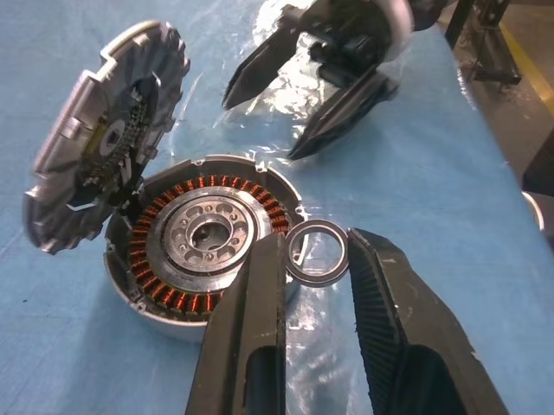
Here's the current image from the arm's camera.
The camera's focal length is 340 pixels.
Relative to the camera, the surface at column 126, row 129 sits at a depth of 126 mm.
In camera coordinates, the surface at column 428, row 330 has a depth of 63 mm.
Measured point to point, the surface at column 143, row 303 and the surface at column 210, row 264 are 31 mm apart.
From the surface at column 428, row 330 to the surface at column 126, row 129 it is 117 mm.
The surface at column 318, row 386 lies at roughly 144 mm from the camera.
